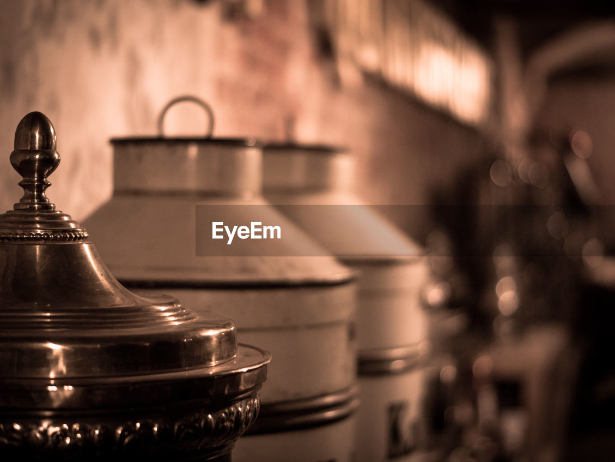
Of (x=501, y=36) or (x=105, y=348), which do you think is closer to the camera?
(x=105, y=348)

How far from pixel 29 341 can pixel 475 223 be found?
5.56m

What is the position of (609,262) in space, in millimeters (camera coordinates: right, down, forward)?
(2980, 311, 8479)

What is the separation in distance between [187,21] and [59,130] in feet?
2.01

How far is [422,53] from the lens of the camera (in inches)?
175

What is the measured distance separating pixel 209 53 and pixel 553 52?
760 centimetres

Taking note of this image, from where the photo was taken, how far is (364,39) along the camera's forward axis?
3.34 m

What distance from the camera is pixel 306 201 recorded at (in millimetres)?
1243

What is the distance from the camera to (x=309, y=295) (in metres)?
0.90

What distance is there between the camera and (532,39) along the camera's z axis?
346 inches

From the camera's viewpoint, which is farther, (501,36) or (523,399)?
(501,36)

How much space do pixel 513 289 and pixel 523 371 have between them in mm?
940

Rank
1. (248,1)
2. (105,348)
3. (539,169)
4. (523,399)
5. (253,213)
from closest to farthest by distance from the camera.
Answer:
(105,348) < (253,213) < (248,1) < (523,399) < (539,169)

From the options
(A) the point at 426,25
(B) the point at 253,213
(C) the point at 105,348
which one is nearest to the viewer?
(C) the point at 105,348

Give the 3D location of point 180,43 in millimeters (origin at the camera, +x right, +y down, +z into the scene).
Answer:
(-268, -394, 1800)

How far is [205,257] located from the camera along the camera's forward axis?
88 cm

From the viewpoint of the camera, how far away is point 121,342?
0.54 m

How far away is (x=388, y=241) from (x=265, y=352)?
2.04 ft

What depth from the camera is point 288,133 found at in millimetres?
2650

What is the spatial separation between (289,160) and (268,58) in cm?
131

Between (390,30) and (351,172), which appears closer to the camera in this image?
(351,172)

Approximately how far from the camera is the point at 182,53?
1812 millimetres

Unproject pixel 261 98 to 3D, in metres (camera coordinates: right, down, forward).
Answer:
(-0.13, -0.37, 2.39)
